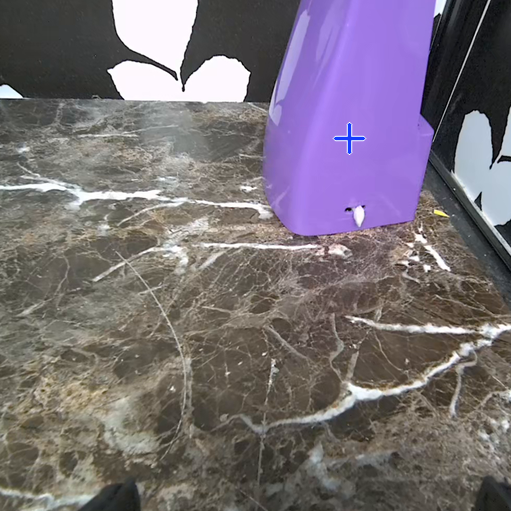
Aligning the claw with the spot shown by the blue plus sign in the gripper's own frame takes three centimetres right and seven centimetres up.
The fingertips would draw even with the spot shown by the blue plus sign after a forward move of sixteen centimetres.
